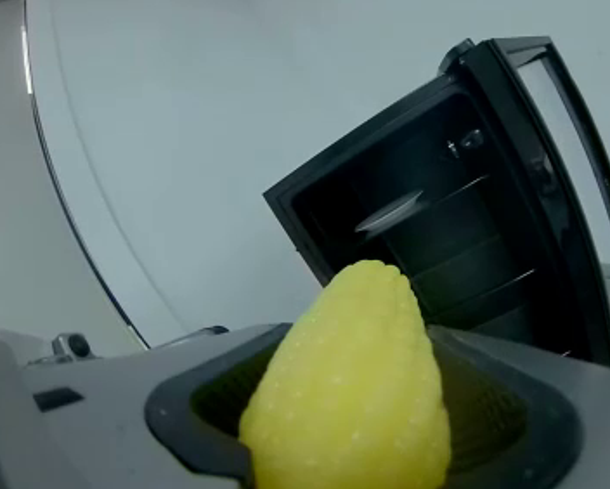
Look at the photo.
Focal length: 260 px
Estimate the real-world distance between the fridge near (461,215) and the point at (208,54). 110.0 cm
Work out how far the point at (259,11) is from the camera's viewpoint. 103.3 cm
How far from the camera would you say the point at (406,234) is? 67.6 cm
